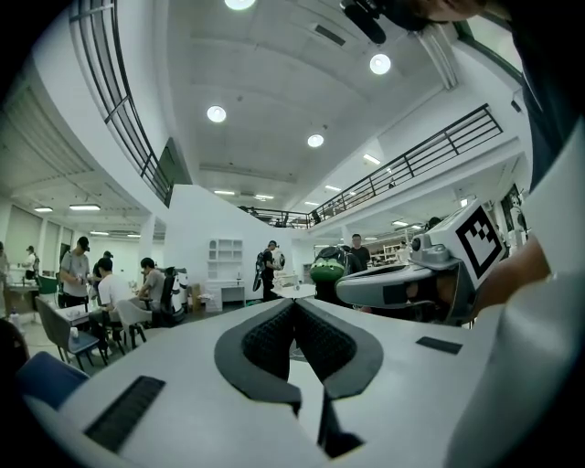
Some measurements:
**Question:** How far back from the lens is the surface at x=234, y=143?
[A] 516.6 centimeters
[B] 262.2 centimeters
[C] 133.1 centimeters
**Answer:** A

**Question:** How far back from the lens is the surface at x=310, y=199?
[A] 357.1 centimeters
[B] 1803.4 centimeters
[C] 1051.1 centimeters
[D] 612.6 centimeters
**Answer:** C

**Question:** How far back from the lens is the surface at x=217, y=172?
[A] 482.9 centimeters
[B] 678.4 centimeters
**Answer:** B

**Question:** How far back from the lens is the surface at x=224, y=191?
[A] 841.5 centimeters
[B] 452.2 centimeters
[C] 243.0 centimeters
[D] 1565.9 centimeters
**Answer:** A

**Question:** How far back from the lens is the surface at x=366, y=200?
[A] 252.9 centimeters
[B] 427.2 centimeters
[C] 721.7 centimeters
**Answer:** B

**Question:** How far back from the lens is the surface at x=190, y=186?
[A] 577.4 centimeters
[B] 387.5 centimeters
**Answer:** B

